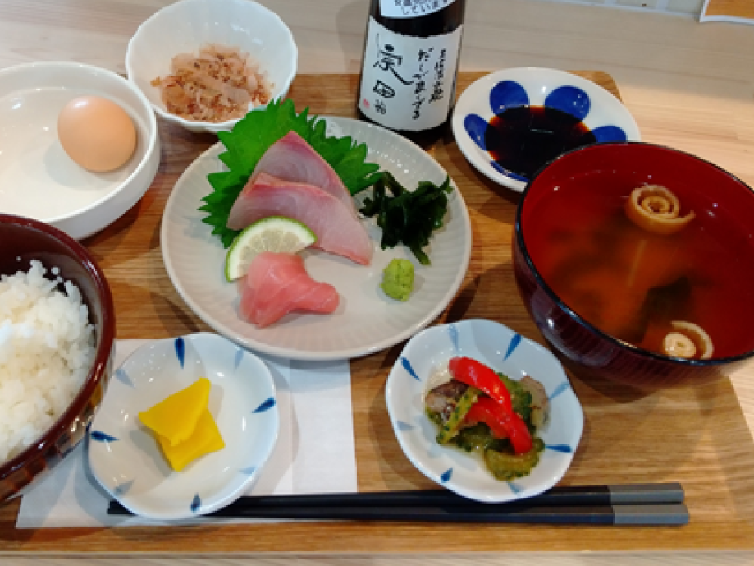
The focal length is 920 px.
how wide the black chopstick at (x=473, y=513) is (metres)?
0.009 metres.
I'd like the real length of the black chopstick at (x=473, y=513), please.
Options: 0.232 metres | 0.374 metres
0.232 metres
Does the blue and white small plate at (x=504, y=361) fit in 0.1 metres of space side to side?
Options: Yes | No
Yes
